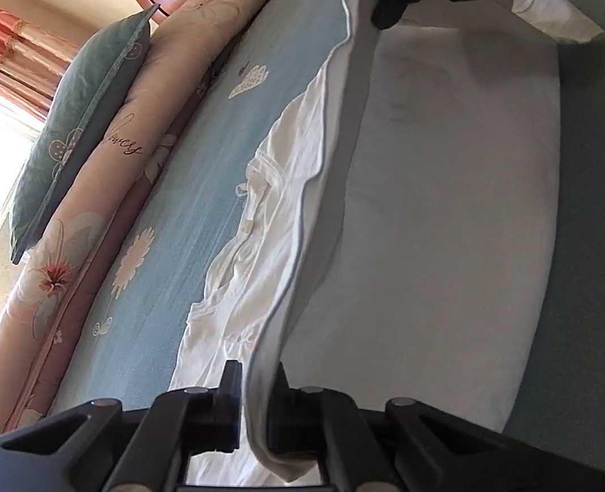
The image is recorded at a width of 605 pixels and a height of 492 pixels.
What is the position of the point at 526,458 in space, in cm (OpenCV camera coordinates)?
(4.3, 3.8, 6.4)

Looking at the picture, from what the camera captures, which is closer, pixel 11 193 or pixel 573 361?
pixel 573 361

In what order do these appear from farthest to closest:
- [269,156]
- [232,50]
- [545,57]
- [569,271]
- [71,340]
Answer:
1. [232,50]
2. [71,340]
3. [269,156]
4. [545,57]
5. [569,271]

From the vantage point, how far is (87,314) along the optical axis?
85.0 centimetres

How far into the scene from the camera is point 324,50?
51.3cm

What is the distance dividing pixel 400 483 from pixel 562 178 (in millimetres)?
193

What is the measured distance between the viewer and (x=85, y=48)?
0.904 m

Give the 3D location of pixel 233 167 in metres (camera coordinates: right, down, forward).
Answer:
(-0.090, -0.106, 0.553)

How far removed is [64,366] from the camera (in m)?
0.817

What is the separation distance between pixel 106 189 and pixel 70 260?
0.567 feet

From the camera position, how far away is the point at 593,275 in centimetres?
15.9

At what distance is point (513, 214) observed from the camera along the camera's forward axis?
0.627 ft

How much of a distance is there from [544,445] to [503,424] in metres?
0.022

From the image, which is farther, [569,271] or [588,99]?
[588,99]

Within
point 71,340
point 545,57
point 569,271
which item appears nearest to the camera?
point 569,271

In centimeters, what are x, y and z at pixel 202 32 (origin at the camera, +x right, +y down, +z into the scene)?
(-22.8, -52.2, 90.8)

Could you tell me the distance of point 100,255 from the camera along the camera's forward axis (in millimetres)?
850

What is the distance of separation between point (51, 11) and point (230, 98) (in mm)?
2153

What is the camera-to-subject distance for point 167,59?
0.894m

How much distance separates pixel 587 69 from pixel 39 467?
1.004ft

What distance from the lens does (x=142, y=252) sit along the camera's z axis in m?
0.715

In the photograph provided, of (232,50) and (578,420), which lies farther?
(232,50)

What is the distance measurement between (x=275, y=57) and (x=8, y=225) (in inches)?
83.79
